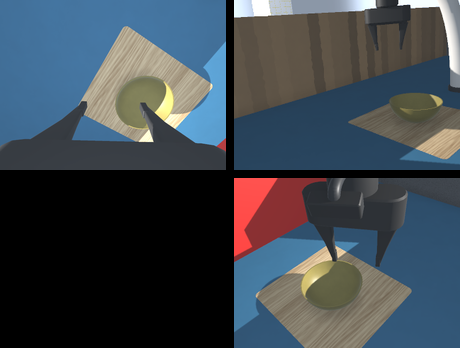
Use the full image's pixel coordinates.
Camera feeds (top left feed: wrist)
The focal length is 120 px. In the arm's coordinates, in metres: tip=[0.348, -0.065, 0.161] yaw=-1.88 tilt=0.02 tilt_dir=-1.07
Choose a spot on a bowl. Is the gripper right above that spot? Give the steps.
Bowl: at (145, 93)
Where the gripper would land: (113, 73)
Offset right in the picture: about 0.112 m
Offset up in the picture: about -0.069 m
Picture right, in the arm's axes = (cos(yaw), sin(yaw)) = (cos(-1.88), sin(-1.88)) = (-0.304, -0.953)
Picture up, in the arm's axes = (-sin(yaw), cos(yaw)) = (0.953, -0.304)
Move = offset right * picture right + offset up * picture up = 0.112 * (-0.304, -0.953) + (-0.069) * (0.953, -0.304) = (-0.100, -0.086) m
Goal = tip + move = (0.348, -0.065) + (-0.100, -0.086) = (0.248, -0.151) m
Distance to move = sqrt((-0.100)^2 + (-0.086)^2) = 0.132 m
Lined up (within 0.02 m)? 0.132 >= 0.02, so no
